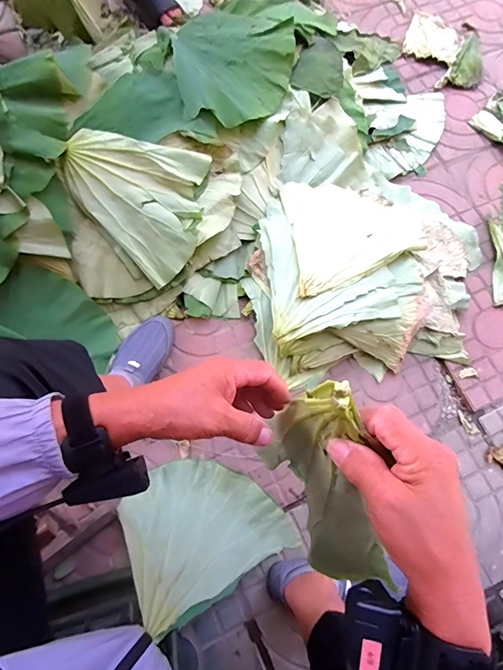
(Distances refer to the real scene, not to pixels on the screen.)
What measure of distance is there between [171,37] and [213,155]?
327 millimetres

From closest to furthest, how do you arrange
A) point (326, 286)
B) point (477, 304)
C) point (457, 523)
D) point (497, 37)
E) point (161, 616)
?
point (457, 523) → point (161, 616) → point (326, 286) → point (477, 304) → point (497, 37)

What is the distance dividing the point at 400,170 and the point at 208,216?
54.9cm

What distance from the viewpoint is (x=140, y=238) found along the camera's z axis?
890 millimetres

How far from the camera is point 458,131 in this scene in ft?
3.75

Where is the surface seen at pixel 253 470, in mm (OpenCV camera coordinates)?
(4, 281, 822)

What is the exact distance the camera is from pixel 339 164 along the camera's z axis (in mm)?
1026

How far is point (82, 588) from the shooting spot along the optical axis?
710 millimetres

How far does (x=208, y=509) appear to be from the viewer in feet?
2.60

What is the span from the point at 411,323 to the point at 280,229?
36.6cm

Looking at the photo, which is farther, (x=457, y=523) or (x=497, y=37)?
(x=497, y=37)

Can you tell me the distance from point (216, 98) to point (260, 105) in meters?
0.11

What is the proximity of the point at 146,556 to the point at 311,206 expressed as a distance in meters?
0.83

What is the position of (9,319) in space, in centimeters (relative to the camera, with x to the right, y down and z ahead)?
(-52.4, -3.2, 89.7)

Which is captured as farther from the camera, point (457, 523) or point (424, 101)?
point (424, 101)

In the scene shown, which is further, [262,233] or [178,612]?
[262,233]

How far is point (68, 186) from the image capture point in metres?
0.89

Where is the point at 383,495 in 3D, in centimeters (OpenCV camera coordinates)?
(9.2, 11.2, 27.5)

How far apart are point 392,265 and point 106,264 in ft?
2.05

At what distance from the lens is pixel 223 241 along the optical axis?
0.94m

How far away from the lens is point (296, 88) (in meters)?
1.04

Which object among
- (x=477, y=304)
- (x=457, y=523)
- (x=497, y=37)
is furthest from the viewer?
(x=497, y=37)

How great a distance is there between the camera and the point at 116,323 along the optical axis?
0.94m
